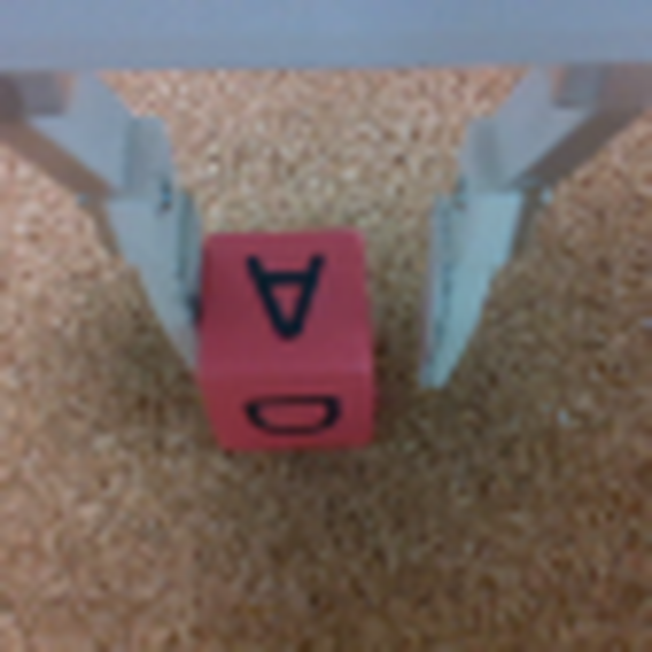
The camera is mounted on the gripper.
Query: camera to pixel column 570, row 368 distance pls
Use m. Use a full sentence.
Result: The range from the camera to pixel column 570, row 368 is 0.198 m.
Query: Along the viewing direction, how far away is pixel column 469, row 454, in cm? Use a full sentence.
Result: From the lens, pixel column 469, row 454 is about 18.7 cm away.
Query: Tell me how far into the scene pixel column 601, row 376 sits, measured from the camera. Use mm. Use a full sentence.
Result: From the viewpoint of this photo, pixel column 601, row 376 is 197 mm away.
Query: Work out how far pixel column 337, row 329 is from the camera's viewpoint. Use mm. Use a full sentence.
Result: From the lens, pixel column 337, row 329 is about 181 mm away.
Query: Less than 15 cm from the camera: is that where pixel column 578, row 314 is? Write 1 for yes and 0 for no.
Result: 0
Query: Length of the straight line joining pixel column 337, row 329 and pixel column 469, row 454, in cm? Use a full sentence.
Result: The direct distance between pixel column 337, row 329 and pixel column 469, row 454 works out to 4.2 cm.
